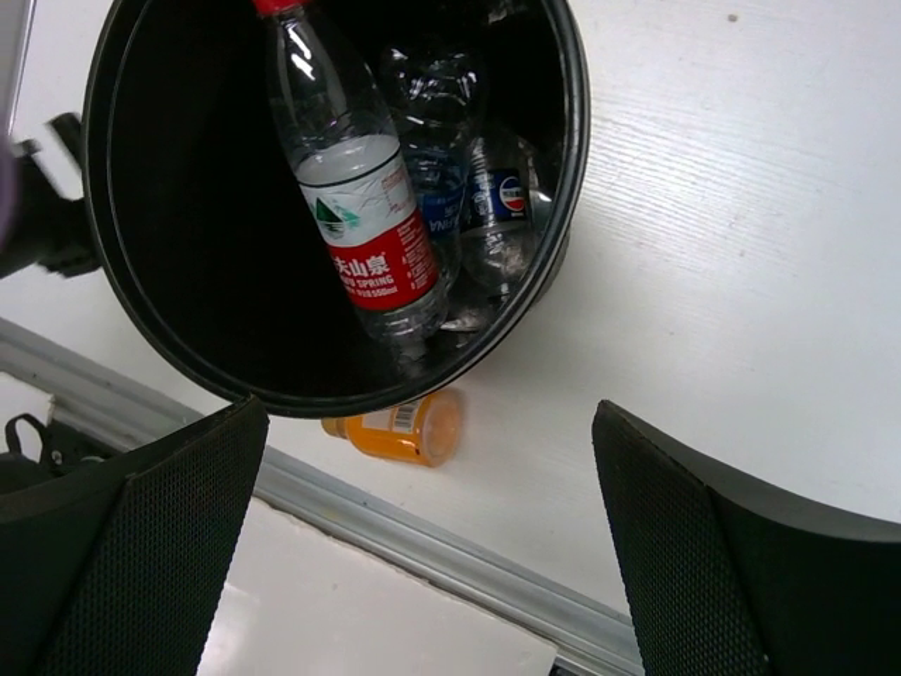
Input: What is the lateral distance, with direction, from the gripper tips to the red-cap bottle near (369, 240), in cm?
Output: 4.2 cm left
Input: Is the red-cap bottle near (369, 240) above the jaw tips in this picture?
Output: Yes
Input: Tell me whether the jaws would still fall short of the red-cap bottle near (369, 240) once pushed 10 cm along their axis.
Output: Yes
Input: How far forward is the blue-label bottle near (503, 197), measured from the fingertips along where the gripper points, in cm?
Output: 27.7 cm
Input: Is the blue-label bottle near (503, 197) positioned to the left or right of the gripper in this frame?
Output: Right
